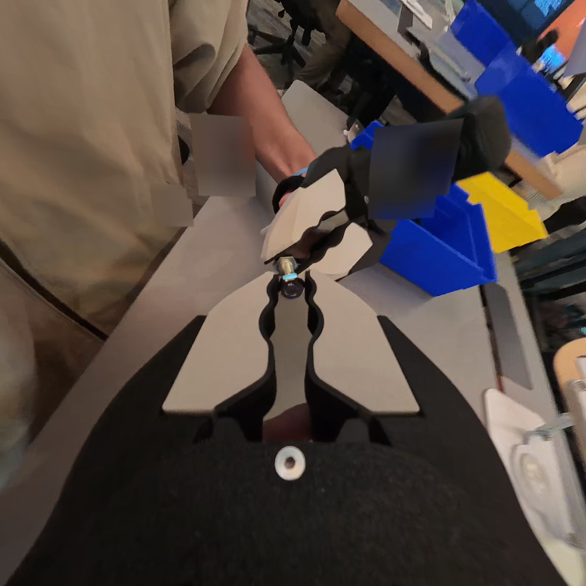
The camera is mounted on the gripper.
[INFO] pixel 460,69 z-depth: 64 centimeters
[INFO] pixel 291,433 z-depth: 24 centimeters
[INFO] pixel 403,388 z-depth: 7 centimeters
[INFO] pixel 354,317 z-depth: 9 centimeters
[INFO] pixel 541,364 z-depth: 55 centimeters
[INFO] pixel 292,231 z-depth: 15 centimeters
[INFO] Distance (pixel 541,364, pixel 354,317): 71 centimeters
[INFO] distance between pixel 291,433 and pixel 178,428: 21 centimeters
